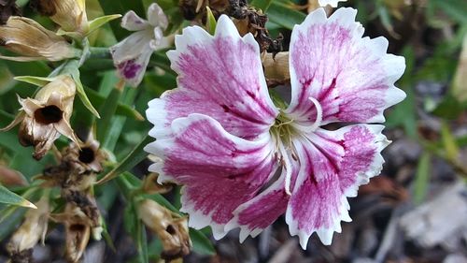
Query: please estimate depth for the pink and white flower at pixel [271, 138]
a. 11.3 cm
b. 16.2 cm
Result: b. 16.2 cm
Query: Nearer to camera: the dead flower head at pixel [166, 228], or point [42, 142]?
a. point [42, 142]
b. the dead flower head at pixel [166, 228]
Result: a. point [42, 142]
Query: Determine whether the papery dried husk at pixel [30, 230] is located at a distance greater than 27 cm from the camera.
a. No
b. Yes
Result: a. No
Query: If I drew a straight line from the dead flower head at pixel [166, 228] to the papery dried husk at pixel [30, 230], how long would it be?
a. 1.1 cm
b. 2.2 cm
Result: b. 2.2 cm
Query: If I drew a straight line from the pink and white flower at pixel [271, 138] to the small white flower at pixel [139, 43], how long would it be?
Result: 2.9 cm
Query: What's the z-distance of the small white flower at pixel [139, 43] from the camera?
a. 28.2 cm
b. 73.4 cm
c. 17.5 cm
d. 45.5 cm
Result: c. 17.5 cm
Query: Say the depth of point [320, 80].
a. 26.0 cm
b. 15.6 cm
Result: b. 15.6 cm
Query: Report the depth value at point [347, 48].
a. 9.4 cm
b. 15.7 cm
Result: b. 15.7 cm
